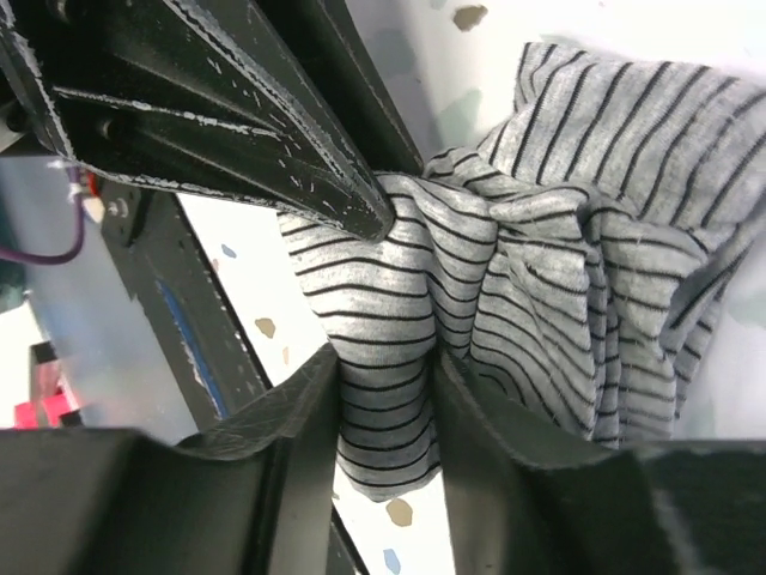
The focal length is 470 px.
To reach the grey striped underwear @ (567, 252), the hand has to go right.
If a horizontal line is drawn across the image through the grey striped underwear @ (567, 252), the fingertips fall below it.
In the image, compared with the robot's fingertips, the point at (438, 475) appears lower.
